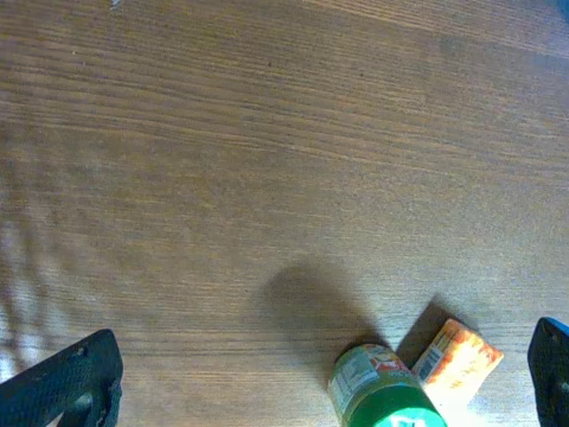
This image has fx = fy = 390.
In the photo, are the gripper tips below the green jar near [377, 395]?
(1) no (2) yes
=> 1
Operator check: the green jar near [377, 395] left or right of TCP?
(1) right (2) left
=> 1
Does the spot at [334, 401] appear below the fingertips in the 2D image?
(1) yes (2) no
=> 1
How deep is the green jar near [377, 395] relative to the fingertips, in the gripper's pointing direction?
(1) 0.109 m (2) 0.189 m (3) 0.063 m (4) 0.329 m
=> 1
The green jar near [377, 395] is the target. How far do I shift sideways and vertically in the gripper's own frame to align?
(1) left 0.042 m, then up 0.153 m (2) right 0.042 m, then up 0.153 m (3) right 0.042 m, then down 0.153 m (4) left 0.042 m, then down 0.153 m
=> 3
